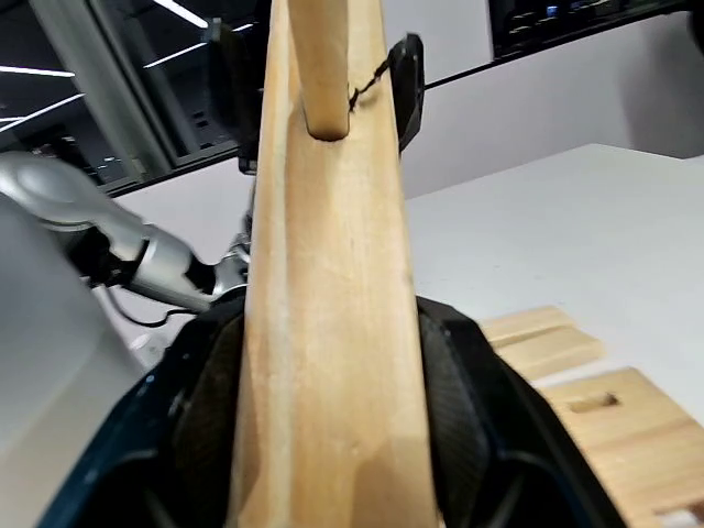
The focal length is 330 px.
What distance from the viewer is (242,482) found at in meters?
0.065

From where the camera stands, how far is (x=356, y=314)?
0.078 meters

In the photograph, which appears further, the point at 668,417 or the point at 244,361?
the point at 668,417

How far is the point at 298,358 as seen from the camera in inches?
2.93

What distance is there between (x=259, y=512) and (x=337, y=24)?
0.334ft

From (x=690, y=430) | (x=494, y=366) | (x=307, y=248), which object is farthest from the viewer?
(x=690, y=430)

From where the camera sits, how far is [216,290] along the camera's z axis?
38.7 centimetres

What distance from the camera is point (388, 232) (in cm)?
8.7

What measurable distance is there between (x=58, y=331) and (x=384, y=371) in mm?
262

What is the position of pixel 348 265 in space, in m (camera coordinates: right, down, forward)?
(0.000, -0.004, 0.083)

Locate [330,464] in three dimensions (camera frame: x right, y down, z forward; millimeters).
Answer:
(-3, 36, 67)

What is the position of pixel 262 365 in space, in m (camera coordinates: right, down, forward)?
(-0.019, 0.018, 0.074)

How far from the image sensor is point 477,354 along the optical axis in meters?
0.064

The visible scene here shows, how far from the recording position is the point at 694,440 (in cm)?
21.3

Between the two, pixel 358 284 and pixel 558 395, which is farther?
pixel 558 395

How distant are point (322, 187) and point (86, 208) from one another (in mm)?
307

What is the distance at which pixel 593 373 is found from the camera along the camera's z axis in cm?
30.2

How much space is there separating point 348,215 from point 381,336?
0.109ft

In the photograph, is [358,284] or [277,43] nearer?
[358,284]

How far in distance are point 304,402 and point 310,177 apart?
5.8 cm

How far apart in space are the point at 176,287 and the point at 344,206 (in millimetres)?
327

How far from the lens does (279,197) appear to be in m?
0.090

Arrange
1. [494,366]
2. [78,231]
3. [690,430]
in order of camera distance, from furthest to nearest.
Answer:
[78,231]
[690,430]
[494,366]
